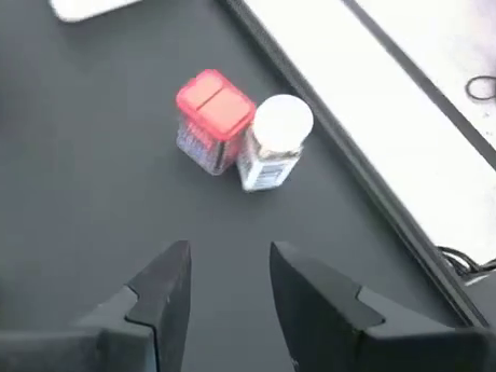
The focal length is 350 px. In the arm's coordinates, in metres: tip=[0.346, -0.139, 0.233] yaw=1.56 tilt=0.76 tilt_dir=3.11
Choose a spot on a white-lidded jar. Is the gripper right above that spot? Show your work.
White-lidded jar: at (278, 133)
Going straight down, the gripper lands at: (202, 314)
Gap right in the image ≈ 0.059 m
Gap up in the image ≈ 0.134 m
Image right, in the arm's axes = (cos(yaw), sin(yaw)) = (cos(1.56), sin(1.56)) = (0.011, 1.000)
Image up, in the arm's axes = (-sin(yaw), cos(yaw)) = (-1.000, 0.011)
Move = gap right × image right + gap up × image up = 0.059 × (0.011, 1.000) + 0.134 × (-1.000, 0.011) = (-0.133, 0.060) m
Goal = tip + move = (0.346, -0.139) + (-0.133, 0.060) = (0.213, -0.079) m
Length of the move = √((-0.133)² + 0.060²) = 0.146 m
Lined up (within 0.02 m)? 0.146 ≥ 0.02, so no
